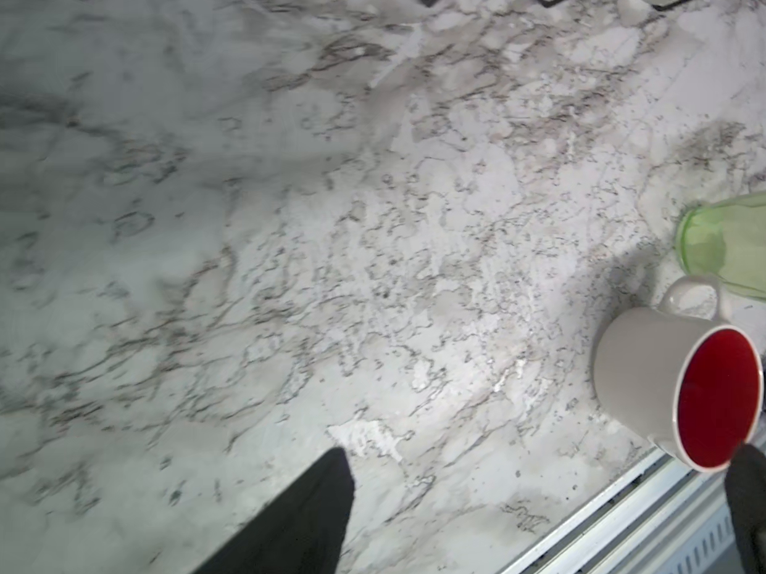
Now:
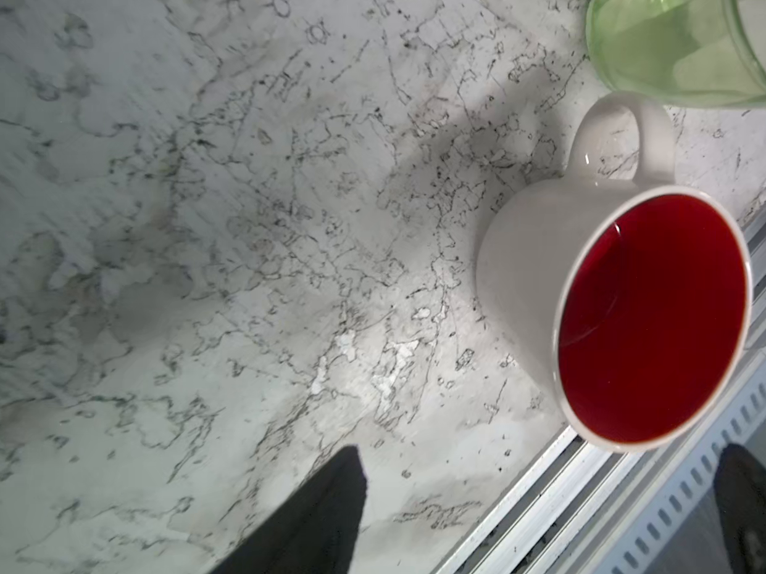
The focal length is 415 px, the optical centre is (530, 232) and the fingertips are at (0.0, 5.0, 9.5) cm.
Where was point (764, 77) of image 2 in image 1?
out of view
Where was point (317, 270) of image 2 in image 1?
[522, 316]
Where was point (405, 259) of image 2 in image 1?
[563, 326]
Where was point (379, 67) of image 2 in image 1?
[584, 221]
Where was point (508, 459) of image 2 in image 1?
[573, 492]
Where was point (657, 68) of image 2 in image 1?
[719, 267]
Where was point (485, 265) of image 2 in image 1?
[604, 345]
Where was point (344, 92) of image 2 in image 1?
[566, 227]
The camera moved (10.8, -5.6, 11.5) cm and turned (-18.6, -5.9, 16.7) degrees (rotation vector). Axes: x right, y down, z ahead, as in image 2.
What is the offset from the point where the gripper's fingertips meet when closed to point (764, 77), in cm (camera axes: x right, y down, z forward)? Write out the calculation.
Same point in image 1: out of view, so can't triangulate
Depth by eye ≈ 12.5 cm
Right of the camera ≈ 7.0 cm
Down from the camera ≈ -4.4 cm
Offset = (right, down, depth) - fingertips = (7.0, -4.4, 12.5) - (0.0, 5.0, 9.5) = (7.0, -9.4, 3.0) cm
If I closed now, would that point be between the fingertips? no
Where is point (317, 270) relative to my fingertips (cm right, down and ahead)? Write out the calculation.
Same point in image 1: (522, 316)
Lens distortion: small
Corrected for the turn = (522, 316) rotated by (18.6, 5.9, -16.7) degrees = (569, 174)
Disparity in x = 569 - 317 = 252 px
Pixels from centre = 569 - 530 = 39 px
Depth = (focal length * move right - pixels from centre * move ahead) / disparity = (415 * 10.8 - 39 * 11.5) / 252 = (4482 - 448.5) / 252 = 4033.5 / 252 = 16.0 cm
Right of the camera = (x - centre x) * depth / focal length = (317 - 530) * 16.0 / 415 = -8.2 cm
Down from the camera = (y - centre y) * depth / focal length = (270 - 232) * 16.0 / 415 = 1.5 cm
Offset = (right, down, depth) - fingertips = (-8.2, 1.5, 16.0) - (0.0, 5.0, 9.5) = (-8.2, -3.5, 6.5) cm
If I closed now, would that point be between the fingertips? no
